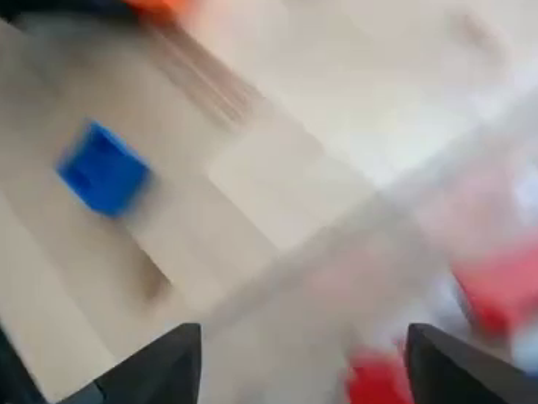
Input: width of the small blue block @ (103,172) in centimetres?
Output: About 3.7 cm.
Input: What's the distance to the small blue block @ (103,172) from the camera position in centimetres?
Output: The depth is 23.0 cm.
